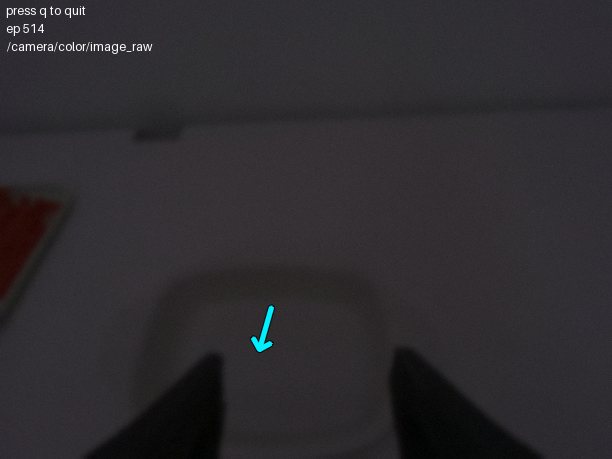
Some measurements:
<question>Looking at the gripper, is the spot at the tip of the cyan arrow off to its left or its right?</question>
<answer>For the spot at the tip of the cyan arrow, it's left.</answer>
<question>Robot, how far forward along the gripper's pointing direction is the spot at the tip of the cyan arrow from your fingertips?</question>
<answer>16.6 centimeters ahead.</answer>
